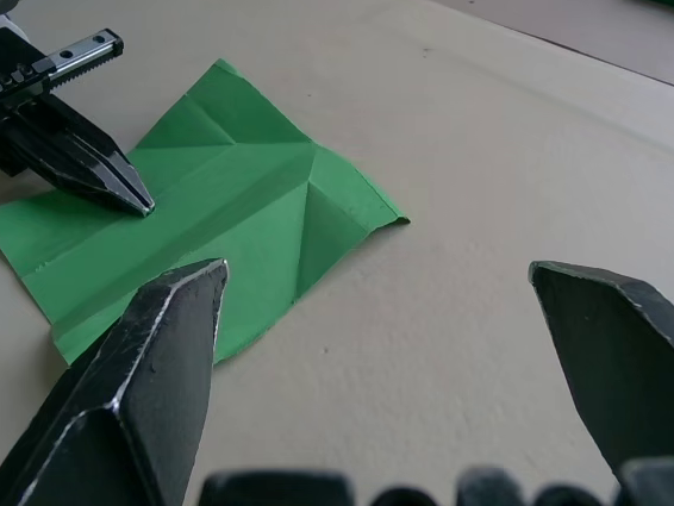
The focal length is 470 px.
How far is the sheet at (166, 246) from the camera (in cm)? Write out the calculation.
Physical size: about 14.4 cm
Edge pixels: (50, 323), (321, 145)
Size in the image = sqrt((321 - 50)^2 + (323 - 145)^2) = 324 px
Distance from the camera = focal length * physical size / size in the image = 470 * 14.4 / 324 = 20.9 cm
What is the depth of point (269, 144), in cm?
24.7
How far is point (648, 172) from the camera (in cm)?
21.4
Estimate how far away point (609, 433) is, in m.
0.078
